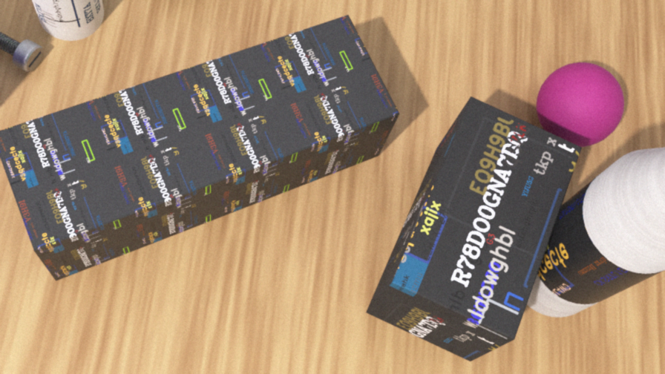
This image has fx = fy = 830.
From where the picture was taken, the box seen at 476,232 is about 45.8 cm away.
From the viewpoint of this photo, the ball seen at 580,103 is 53.1 cm away.
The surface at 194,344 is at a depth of 49.6 cm.
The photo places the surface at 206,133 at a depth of 47.1 cm.
